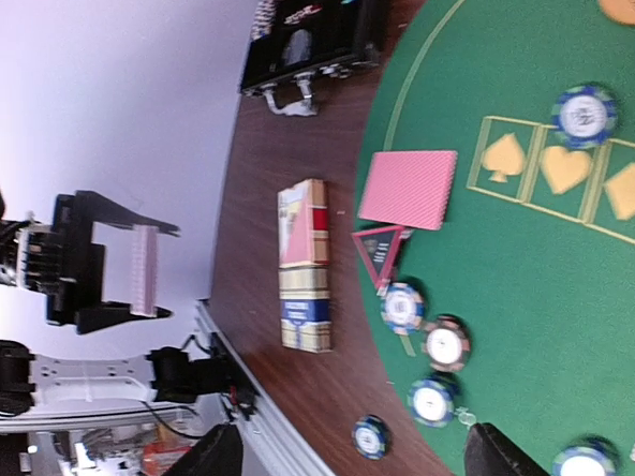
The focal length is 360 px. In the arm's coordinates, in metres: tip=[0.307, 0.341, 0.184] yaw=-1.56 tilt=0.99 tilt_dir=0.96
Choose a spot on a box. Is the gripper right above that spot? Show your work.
Box: pixel (303, 207)
Where the gripper would land: (560, 354)
Gap right in the image ≈ -0.254 m
Gap up in the image ≈ 0.135 m
Image right, in the arm's axes = (cos(yaw), sin(yaw)) = (cos(-1.56), sin(-1.56)) = (0.011, -1.000)
Image up, in the arm's axes = (-sin(yaw), cos(yaw)) = (1.000, 0.011)
Move = gap right × image right + gap up × image up = -0.254 × (0.011, -1.000) + 0.135 × (1.000, 0.011) = (0.132, 0.255) m
New position = tip + move = (0.307, 0.341) + (0.132, 0.255) = (0.439, 0.596) m
Length of the move = √(0.132² + 0.255²) = 0.287 m
Lined up (within 0.02 m)? 0.287 ≥ 0.02, so no
